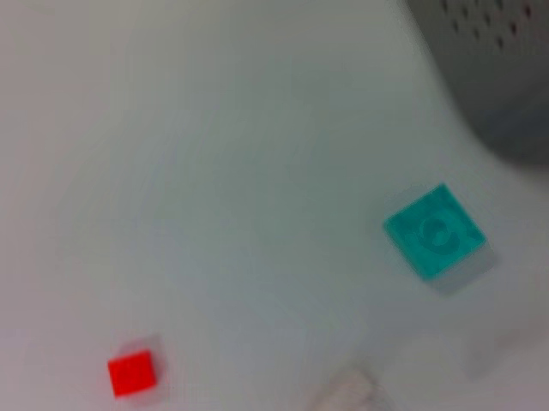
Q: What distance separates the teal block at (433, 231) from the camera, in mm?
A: ~230 mm
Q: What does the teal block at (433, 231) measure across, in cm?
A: ~3.3 cm
